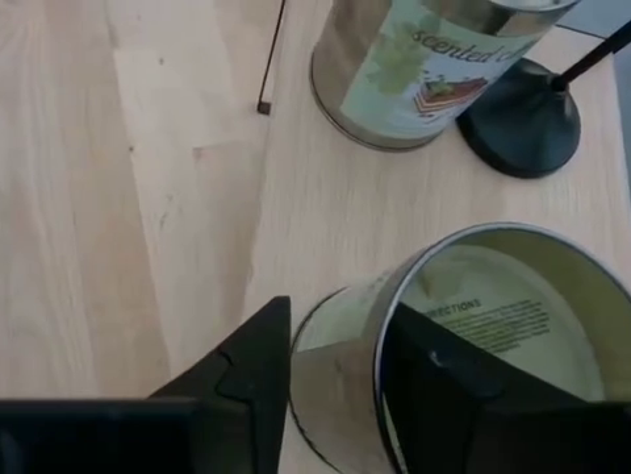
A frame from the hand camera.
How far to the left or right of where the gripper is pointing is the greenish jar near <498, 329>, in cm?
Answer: Should be 5.8 centimeters to the right.
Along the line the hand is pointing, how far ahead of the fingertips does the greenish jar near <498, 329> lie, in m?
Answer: The greenish jar near <498, 329> is 0.022 meters ahead.
